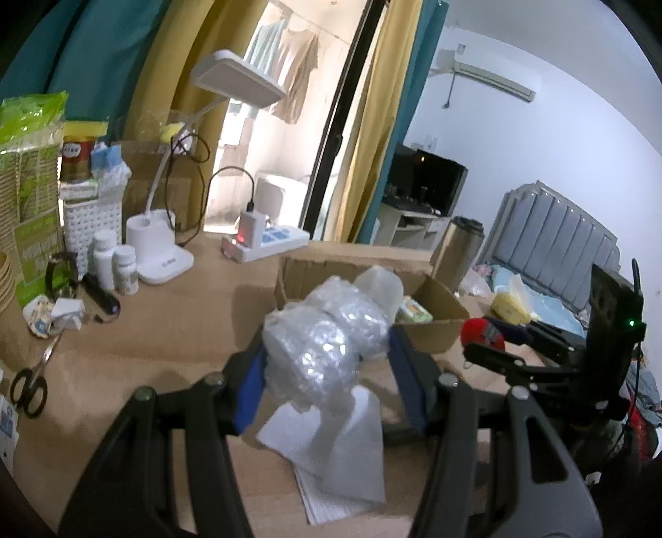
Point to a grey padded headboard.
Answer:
(555,236)

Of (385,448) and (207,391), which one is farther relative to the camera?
(385,448)

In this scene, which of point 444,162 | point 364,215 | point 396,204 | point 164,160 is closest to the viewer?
point 164,160

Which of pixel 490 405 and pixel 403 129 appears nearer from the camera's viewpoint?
pixel 490 405

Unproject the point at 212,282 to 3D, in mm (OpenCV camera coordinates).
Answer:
(-175, 21, 350)

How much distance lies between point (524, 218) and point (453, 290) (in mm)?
1870

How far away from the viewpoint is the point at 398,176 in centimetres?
173.9

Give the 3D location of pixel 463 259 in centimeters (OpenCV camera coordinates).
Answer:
(28.3, -1.8, 48.5)

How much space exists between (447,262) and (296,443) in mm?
462

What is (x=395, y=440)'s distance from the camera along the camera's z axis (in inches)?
7.68

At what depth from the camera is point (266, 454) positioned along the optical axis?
164 mm

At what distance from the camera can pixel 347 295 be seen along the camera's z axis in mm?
122

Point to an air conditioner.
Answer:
[497, 79]

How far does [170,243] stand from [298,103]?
1.516 metres

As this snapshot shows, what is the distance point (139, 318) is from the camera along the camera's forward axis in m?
0.237

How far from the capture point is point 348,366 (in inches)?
4.03

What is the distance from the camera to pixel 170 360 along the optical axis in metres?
0.211

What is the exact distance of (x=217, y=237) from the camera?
1.568ft

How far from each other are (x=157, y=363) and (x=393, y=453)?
0.248 metres

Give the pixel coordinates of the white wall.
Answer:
(559, 137)
